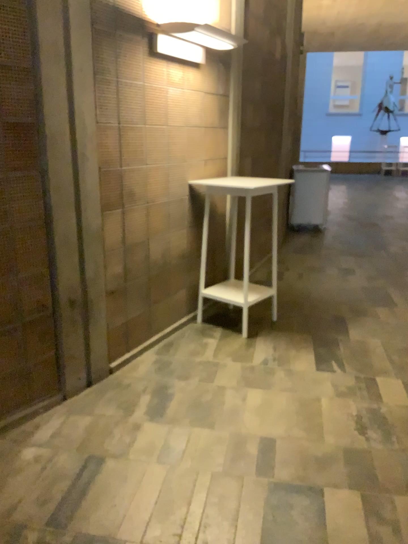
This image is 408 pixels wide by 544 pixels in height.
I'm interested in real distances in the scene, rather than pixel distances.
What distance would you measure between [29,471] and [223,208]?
267 cm

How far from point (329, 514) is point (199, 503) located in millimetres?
541

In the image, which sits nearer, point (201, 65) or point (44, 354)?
point (44, 354)

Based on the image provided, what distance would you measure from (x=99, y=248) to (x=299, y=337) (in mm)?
1714

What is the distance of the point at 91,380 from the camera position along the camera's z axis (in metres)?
2.83

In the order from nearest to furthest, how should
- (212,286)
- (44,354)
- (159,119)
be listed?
1. (44,354)
2. (159,119)
3. (212,286)

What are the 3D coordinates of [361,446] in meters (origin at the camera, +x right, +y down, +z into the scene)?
(0.80, 0.91, 2.30)

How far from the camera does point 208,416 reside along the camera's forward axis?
2547mm

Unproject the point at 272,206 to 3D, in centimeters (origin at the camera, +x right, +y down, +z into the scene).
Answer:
(53, -46, 352)

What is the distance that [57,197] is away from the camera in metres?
2.41

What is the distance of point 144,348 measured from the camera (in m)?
3.26

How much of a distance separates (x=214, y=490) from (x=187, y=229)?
207cm

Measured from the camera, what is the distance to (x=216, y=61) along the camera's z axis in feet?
12.0

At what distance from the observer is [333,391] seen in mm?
2801

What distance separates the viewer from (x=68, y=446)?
229cm

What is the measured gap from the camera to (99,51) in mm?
2520

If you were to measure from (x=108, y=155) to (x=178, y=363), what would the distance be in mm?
1444

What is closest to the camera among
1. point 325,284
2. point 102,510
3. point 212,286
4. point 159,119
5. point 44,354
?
point 102,510

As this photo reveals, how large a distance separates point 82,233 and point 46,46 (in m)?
0.97

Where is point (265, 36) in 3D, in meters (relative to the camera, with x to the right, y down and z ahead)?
(0.62, -2.30, 4.55)

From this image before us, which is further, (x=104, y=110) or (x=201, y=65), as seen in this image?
(x=201, y=65)

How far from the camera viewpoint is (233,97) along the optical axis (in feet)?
13.4

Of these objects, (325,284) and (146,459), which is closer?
(146,459)
